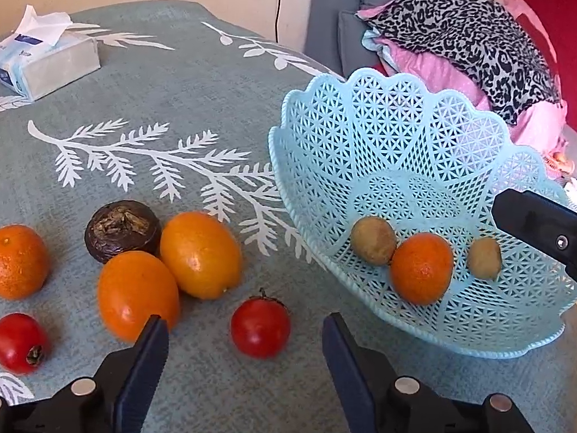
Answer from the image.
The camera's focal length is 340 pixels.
Q1. Find the red tomato near (19, 343) in the image. Is the orange near (201, 252) to the right or left of it? Return JSON.
A1. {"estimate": "right"}

Q2. What depth direction, closer to the camera or farther from it, takes the red tomato near (19, 343) to the light blue lattice basket near (368, 144)? Return JSON.
A2. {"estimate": "farther"}

Q3. Getting the dark brown fruit near (126, 225) to the light blue lattice basket near (368, 144) means moving it which way on screen, right or left? Return JSON.
A3. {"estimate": "right"}

